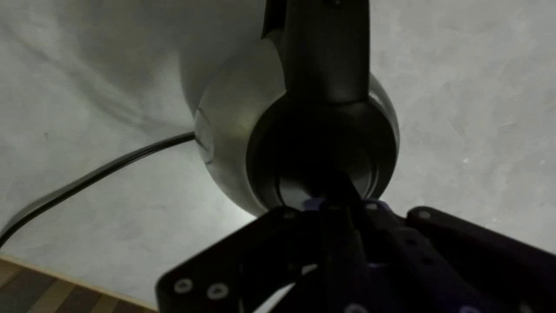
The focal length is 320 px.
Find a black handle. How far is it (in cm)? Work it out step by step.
Location: (328, 52)
Endpoints: (282, 52), (369, 52)
Size in the image = 369 - 282 = 87 px
Physical size ~ 4.4 cm
Depth = focal length * physical size / size in the image = 320 * 4.4 / 87 = 16.2 cm
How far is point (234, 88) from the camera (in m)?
0.192
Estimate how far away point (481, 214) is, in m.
0.471
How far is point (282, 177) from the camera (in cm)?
16.5
